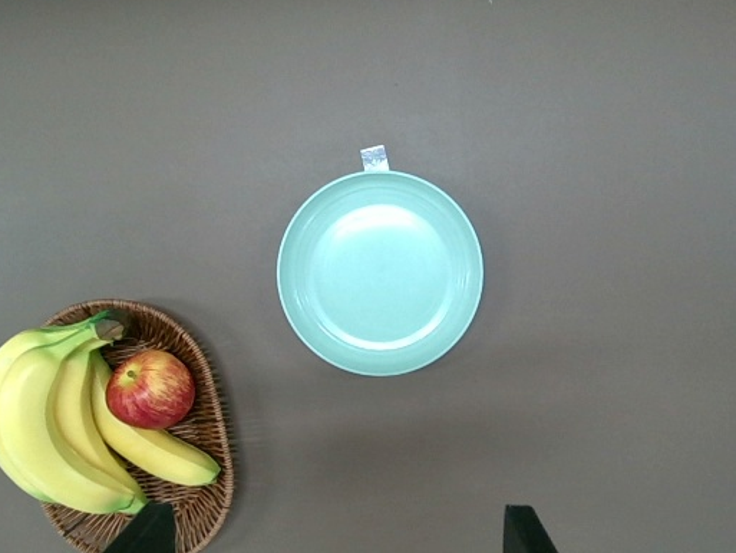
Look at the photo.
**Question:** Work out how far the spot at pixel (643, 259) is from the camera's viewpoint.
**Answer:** 54.5 cm

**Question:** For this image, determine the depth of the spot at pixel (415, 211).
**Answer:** 54.6 cm

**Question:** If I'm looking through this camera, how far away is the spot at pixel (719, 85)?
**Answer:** 53.4 cm

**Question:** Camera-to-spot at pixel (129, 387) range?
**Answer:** 50.1 cm

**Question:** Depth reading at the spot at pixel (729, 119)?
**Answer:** 53.5 cm

